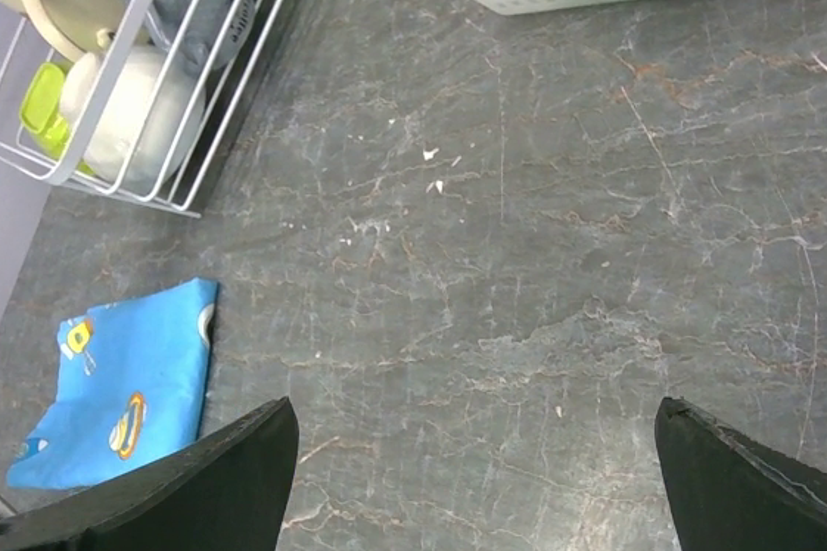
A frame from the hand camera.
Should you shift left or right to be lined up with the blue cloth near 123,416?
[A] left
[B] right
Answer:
[A] left
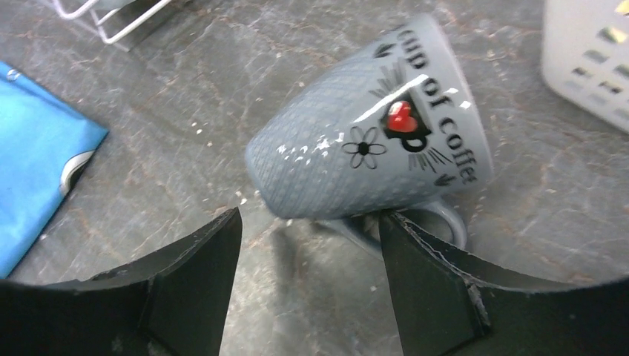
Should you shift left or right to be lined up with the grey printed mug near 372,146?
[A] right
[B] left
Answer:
[A] right
